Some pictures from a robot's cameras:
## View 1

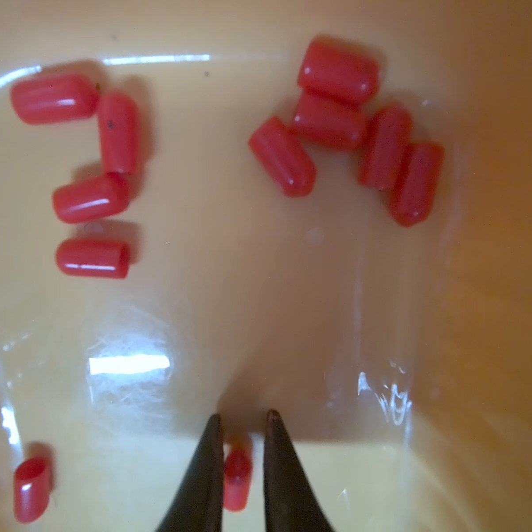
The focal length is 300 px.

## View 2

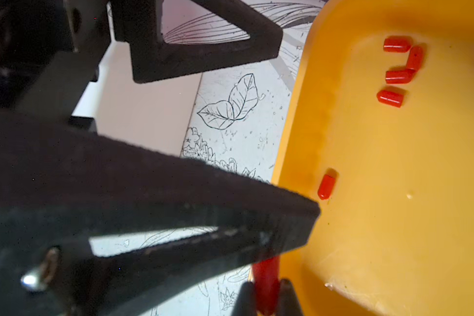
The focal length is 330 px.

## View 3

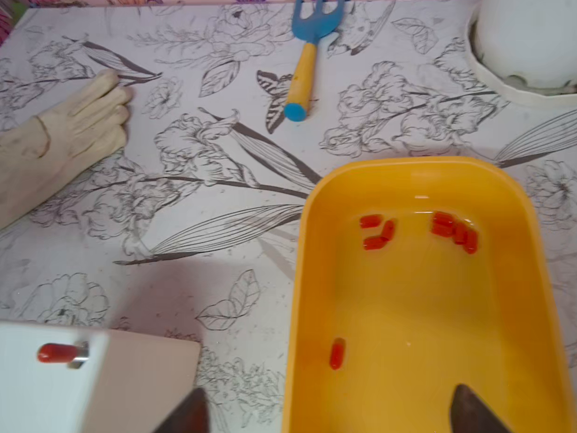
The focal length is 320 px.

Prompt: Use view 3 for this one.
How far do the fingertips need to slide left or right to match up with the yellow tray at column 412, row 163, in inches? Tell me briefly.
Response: Looks like 2.5 inches right.

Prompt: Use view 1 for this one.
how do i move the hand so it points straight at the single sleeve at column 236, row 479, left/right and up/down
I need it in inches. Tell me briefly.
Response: Approximately 0.1 inches left and 0.6 inches down.

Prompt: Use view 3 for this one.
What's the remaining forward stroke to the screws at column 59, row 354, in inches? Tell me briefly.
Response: About 2.4 inches, forward only.

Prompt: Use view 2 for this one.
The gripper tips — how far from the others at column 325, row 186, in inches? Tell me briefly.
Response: Approximately 6.6 inches.

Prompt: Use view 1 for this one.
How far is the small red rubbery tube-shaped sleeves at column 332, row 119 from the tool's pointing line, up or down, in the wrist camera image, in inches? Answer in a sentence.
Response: Nudge it 3.3 inches up.

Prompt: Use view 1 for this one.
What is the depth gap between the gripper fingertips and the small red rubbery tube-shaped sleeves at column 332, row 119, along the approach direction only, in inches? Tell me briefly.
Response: Approx. 0.6 inches.

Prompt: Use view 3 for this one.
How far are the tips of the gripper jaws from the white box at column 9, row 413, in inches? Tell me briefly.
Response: My estimate: 8.0 inches.

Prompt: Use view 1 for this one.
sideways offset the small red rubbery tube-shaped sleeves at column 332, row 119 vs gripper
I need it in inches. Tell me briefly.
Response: 0.8 inches right.

